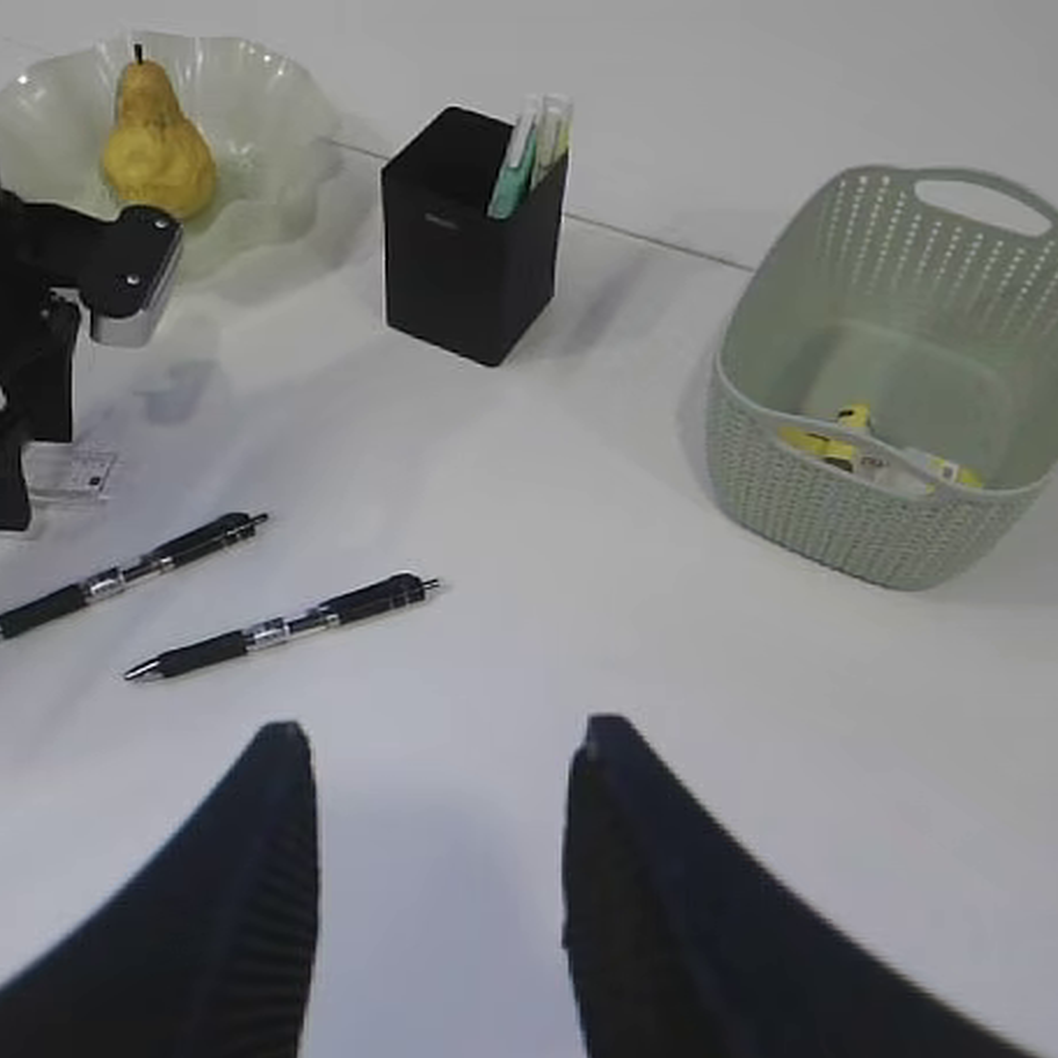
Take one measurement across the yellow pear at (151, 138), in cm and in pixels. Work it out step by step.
Actual size: about 5.8 cm
Edge pixels: (103, 166), (188, 118)
Apparent size = sqrt((188 - 103)^2 + (166 - 118)^2) = 98 px
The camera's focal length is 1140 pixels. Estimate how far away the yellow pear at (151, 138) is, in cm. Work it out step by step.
Depth = focal length * actual size / apparent size = 1140 * 5.8 / 98 = 67.5 cm
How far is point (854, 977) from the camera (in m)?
0.073
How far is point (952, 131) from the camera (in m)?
0.773
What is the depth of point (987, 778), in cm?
48.0
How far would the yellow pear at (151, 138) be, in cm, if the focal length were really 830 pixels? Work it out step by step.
Depth = focal length * actual size / apparent size = 830 * 5.8 / 98 = 49.1 cm
